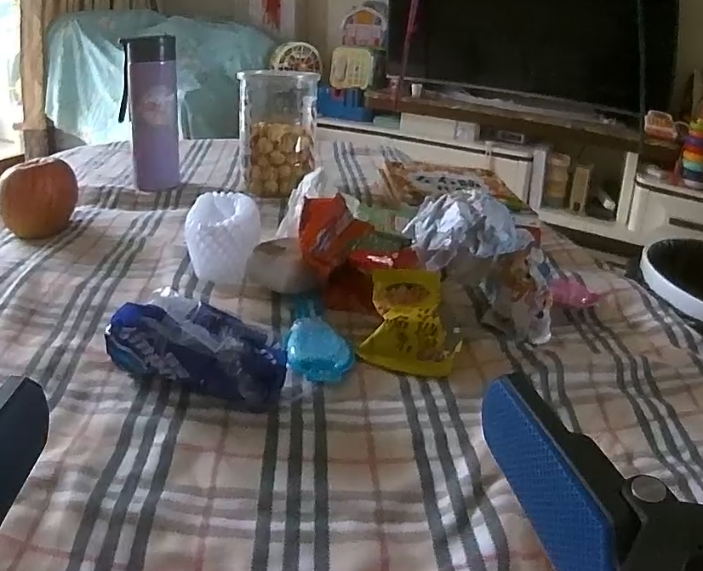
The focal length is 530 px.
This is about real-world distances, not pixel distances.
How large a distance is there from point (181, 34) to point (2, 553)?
2.438 meters

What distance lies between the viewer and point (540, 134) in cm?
179.5

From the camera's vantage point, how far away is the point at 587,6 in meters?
1.612

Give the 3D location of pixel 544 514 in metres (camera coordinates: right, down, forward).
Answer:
(0.037, 0.043, 0.088)

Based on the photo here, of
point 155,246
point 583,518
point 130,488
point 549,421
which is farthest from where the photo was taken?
point 155,246

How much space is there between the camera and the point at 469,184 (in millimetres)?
636

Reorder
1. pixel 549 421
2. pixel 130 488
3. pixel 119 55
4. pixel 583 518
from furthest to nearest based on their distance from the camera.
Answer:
pixel 119 55 > pixel 130 488 > pixel 549 421 > pixel 583 518

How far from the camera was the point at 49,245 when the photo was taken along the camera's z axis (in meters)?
0.449

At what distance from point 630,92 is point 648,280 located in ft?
5.267

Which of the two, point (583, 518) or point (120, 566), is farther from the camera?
point (120, 566)

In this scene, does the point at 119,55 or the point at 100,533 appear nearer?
the point at 100,533

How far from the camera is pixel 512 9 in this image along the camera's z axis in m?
1.750

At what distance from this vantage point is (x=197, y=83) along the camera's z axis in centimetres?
195.7

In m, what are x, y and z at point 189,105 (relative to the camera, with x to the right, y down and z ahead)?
(-0.622, -0.697, 1.885)

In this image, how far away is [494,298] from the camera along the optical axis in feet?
1.259

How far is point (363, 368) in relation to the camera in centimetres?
33.2

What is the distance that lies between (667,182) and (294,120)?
158.5 centimetres

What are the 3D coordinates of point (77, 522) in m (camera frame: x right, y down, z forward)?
(-0.118, 0.112, 0.197)

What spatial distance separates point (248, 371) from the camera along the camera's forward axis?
0.917 feet

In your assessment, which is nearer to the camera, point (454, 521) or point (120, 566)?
point (120, 566)

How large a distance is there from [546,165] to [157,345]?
1.831 m

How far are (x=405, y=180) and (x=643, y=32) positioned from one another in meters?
1.584

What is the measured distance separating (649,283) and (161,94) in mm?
577
